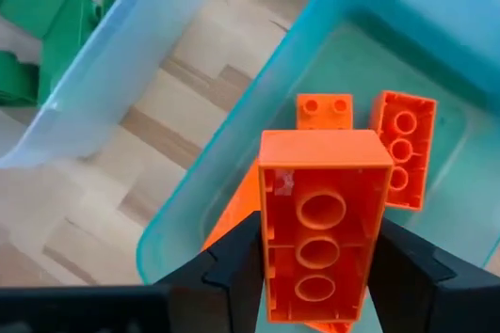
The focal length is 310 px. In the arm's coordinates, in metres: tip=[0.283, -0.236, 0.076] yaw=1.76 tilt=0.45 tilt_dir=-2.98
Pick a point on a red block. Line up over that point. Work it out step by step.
Red block: pixel (324, 230)
Where the gripper would land: (314, 221)
Gap right in the image: about 0.000 m
Gap up in the image: about -0.001 m
Image right, in the arm's axes = (cos(yaw), sin(yaw)) = (cos(1.76), sin(1.76)) = (-0.188, 0.982)
Image up, in the arm's axes = (-sin(yaw), cos(yaw)) = (-0.982, -0.188)
Move = gap right * image right + gap up * image up = 0.000 * (-0.188, 0.982) + (-0.001) * (-0.982, -0.188) = (0.001, 0.000) m
New position = tip + move = (0.283, -0.236) + (0.001, 0.000) = (0.284, -0.236) m
Length of the move = sqrt(0.001^2 + 0.000^2) = 0.001 m
Lined up to begin with (within 0.02 m)? 0.001 < 0.02, so yes
